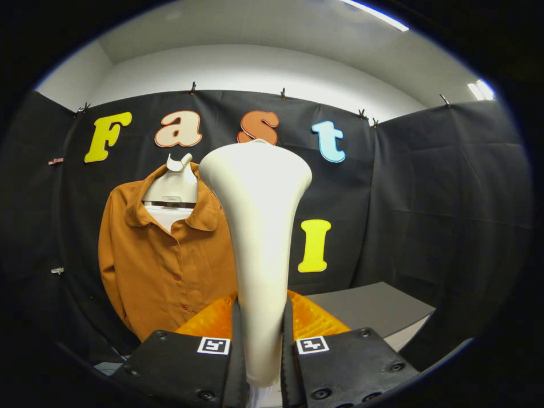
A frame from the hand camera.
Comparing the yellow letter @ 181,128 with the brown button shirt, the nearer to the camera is the brown button shirt.
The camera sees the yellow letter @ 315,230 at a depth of 35.0 in.
